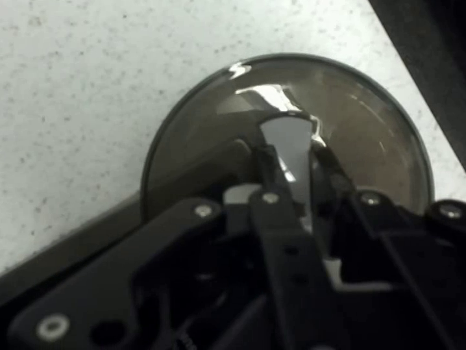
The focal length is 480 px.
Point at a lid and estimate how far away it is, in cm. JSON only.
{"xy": [277, 91], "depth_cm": 17.4}
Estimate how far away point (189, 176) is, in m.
0.179
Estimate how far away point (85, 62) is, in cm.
18.8
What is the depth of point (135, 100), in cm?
18.9
